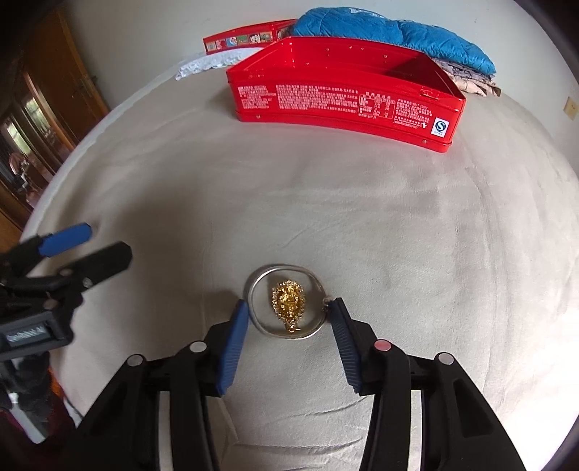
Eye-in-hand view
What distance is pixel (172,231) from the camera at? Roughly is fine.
6 in.

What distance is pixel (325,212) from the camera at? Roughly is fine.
6 in.

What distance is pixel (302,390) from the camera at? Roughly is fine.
4 in.

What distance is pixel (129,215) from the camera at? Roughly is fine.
7 in.

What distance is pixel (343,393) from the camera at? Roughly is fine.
4 in.

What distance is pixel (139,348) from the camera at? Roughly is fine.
5 in.

